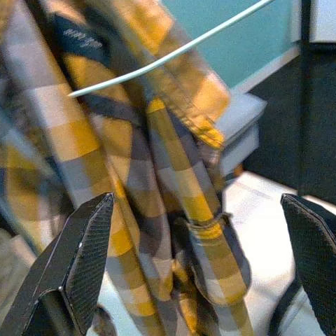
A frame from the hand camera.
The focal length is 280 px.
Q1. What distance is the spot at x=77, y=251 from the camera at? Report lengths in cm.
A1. I'd say 7.6 cm.

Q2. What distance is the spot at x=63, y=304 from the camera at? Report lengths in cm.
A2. I'd say 6.9 cm.

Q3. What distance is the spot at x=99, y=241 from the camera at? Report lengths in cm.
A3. I'd say 9.3 cm.

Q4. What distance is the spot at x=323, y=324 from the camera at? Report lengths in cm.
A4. I'd say 8.2 cm.

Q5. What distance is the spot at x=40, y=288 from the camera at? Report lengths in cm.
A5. I'd say 6.8 cm.

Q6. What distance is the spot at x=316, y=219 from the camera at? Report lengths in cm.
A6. I'd say 8.8 cm.

